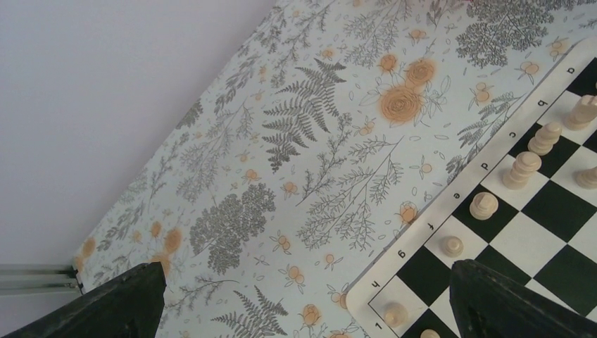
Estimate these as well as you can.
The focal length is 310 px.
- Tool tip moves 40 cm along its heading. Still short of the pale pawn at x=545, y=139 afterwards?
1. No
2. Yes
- 1.
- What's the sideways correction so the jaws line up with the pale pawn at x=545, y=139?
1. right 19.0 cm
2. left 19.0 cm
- 1.
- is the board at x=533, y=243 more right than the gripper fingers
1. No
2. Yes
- 2.
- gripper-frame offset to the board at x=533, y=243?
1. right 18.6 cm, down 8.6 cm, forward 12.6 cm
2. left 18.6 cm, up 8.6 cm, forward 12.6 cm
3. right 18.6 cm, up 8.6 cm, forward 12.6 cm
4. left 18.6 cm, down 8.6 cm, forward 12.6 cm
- 1.
